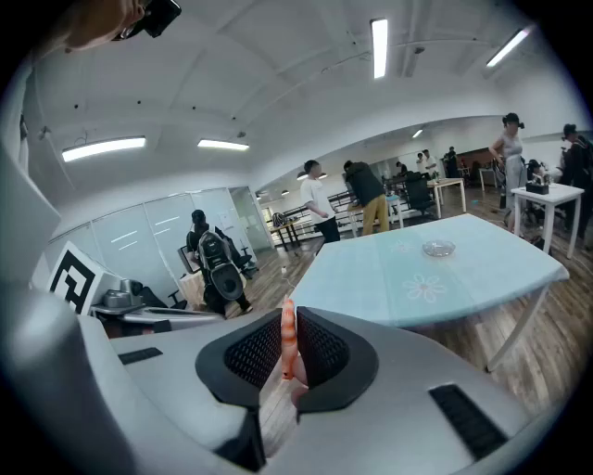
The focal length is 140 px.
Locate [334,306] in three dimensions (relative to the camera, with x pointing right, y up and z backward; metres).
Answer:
(0.151, -0.260, -0.495)

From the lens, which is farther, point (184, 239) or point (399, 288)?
point (184, 239)

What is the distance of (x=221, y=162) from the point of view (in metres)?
3.188

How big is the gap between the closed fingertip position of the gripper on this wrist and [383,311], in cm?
44.1

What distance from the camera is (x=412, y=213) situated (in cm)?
250.1

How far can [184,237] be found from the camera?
92.12 inches

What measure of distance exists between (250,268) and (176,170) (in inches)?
106.41

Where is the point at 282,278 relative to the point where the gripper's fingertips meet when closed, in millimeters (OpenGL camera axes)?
(-205, -647, -2260)

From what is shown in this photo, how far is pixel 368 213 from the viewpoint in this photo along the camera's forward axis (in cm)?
181.1

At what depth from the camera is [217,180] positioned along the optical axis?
3074 millimetres

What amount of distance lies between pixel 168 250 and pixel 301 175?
4.166 meters

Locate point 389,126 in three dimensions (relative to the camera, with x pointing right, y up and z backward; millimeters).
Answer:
(1981, 2322, -2140)

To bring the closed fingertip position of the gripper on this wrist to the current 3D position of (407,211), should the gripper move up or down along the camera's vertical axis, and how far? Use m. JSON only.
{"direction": "up", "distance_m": 0.641}

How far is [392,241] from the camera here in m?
0.749

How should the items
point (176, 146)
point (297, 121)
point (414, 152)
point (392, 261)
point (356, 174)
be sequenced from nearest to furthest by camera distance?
point (392, 261) → point (356, 174) → point (176, 146) → point (297, 121) → point (414, 152)

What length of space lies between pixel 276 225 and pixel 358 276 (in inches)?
116.67

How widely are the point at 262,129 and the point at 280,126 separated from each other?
1.486ft

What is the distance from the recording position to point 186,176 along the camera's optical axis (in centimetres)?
244.5

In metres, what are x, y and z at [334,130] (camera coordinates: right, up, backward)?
(0.884, 2.408, -2.635)

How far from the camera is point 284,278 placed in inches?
91.73

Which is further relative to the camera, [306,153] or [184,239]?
[306,153]

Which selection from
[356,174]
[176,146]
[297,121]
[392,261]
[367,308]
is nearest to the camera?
[367,308]

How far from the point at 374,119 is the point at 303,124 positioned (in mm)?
1616

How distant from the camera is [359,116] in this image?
90.77 inches

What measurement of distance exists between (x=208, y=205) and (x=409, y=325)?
3527 mm

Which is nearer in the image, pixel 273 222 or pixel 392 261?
pixel 392 261

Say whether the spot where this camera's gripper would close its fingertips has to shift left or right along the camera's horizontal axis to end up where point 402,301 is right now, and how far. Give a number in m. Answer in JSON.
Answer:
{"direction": "right", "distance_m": 0.364}
